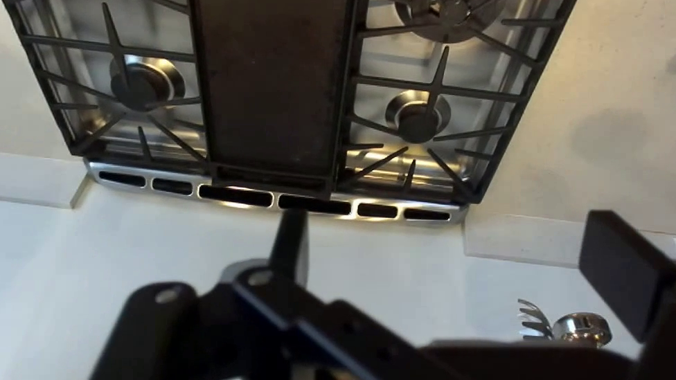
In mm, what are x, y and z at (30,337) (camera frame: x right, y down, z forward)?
(-474, 227, 798)

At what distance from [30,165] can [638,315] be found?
3.467 feet

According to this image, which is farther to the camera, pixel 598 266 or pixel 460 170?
pixel 460 170

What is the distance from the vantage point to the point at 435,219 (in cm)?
91.9

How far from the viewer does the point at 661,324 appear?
9.4 cm

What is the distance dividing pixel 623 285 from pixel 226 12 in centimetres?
59.7

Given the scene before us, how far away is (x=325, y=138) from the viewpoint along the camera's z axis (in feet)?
2.58

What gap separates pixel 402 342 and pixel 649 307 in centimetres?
7.5

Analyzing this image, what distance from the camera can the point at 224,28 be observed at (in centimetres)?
65.2

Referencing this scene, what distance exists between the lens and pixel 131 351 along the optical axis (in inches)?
3.72

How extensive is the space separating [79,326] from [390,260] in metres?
0.52

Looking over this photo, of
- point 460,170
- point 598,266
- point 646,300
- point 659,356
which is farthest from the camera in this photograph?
point 460,170

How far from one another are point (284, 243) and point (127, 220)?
0.87 m

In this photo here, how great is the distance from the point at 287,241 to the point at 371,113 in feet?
2.19

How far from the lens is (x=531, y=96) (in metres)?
0.69

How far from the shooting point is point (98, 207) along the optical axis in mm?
937

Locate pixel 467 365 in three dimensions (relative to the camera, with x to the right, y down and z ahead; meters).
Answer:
(0.024, 0.032, 0.093)

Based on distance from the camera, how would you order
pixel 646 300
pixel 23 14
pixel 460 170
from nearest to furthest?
pixel 646 300 < pixel 23 14 < pixel 460 170

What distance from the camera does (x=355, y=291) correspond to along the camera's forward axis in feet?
2.90

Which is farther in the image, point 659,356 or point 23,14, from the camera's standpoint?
point 23,14

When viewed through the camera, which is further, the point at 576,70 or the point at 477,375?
the point at 576,70

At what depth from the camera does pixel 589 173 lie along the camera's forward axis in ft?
2.85

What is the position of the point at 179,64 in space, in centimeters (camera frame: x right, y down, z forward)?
(-23.4, -18.5, 74.8)
